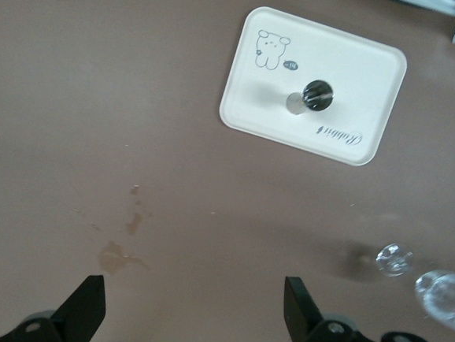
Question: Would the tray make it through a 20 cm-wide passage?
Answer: No

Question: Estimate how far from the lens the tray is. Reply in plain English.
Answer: About 56.3 cm.

